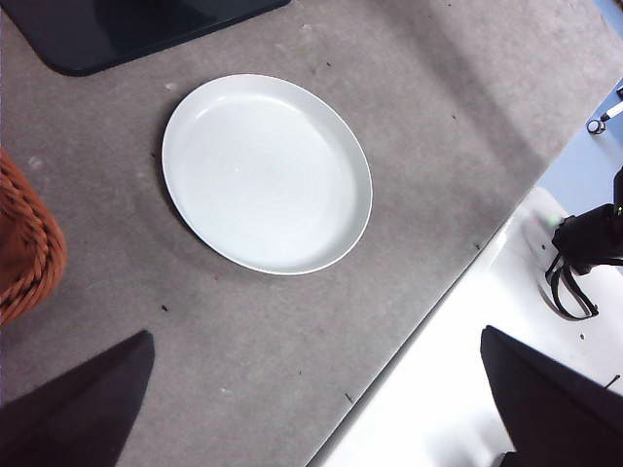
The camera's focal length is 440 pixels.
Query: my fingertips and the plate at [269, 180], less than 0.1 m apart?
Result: No
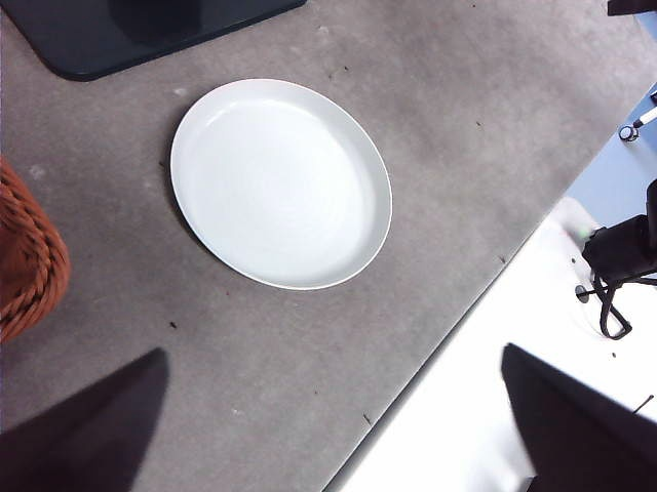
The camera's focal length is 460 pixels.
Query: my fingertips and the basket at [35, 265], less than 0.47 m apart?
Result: Yes
